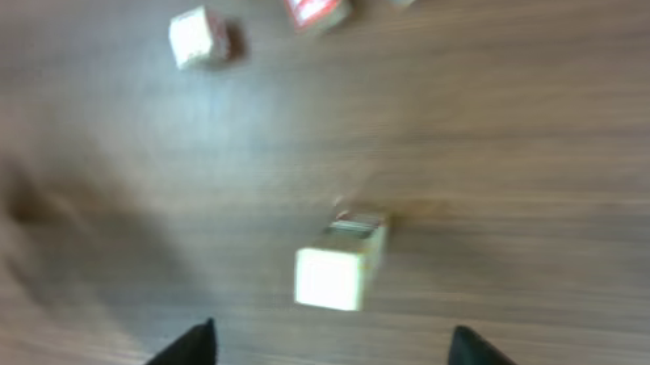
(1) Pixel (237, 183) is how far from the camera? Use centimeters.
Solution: 35.4 cm.
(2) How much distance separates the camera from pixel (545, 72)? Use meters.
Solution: 0.283 m.
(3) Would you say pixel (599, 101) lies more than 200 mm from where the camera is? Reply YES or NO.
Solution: YES.
